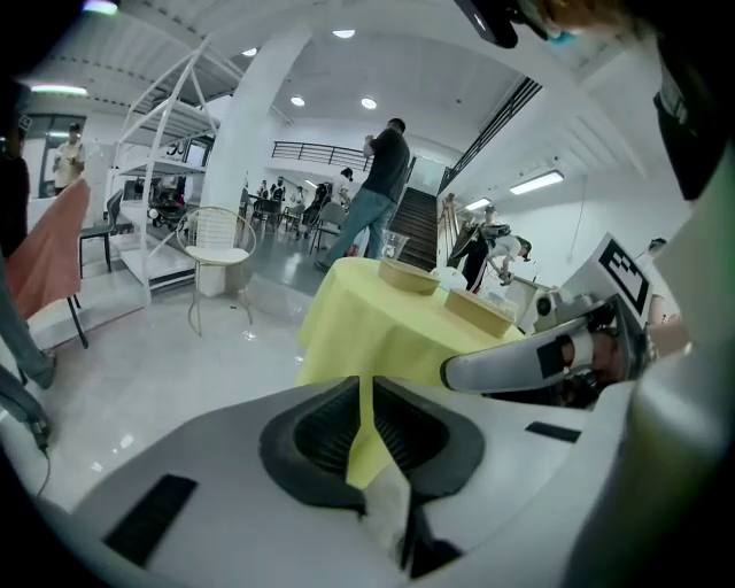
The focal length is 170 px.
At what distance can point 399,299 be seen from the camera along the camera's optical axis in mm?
331

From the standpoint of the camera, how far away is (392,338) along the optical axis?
0.781ft

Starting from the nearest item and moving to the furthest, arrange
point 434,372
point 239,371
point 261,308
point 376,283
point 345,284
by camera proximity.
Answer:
point 434,372, point 345,284, point 376,283, point 239,371, point 261,308

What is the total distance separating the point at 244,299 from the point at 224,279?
26.4 centimetres

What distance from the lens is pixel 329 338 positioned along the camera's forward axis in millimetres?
309

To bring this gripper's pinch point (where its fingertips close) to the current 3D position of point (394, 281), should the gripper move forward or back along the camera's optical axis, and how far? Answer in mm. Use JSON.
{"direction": "forward", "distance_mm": 292}

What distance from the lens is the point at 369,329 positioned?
25.3cm

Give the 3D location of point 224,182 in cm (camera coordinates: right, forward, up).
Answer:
(-109.7, 96.7, 85.6)

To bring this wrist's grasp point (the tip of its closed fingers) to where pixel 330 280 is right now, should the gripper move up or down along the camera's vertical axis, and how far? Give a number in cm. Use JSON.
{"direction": "up", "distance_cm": 8.0}

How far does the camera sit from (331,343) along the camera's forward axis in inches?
11.98

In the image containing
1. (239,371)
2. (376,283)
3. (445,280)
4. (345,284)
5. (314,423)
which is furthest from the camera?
(239,371)

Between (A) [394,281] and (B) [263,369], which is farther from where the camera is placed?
(B) [263,369]

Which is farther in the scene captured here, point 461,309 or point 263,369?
point 263,369

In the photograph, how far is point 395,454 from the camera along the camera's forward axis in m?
0.078

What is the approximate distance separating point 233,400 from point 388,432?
0.962m

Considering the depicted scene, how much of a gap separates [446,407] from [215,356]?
1.214m

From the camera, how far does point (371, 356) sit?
0.251 metres

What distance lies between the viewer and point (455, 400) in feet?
0.215

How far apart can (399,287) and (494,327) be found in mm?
228

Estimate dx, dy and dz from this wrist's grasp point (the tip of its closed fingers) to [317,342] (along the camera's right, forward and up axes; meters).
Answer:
(-0.108, 0.223, -0.046)

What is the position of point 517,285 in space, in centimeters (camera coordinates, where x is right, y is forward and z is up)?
(210.5, 200.0, 11.3)

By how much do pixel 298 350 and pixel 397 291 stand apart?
95.6 centimetres

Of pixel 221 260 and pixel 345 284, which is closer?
pixel 345 284

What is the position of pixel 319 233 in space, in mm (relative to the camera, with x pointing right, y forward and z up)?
(-745, 2574, 932)

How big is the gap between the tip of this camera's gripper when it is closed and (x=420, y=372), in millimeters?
143

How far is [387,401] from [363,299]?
0.193 meters

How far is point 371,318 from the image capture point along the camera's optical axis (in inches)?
9.99
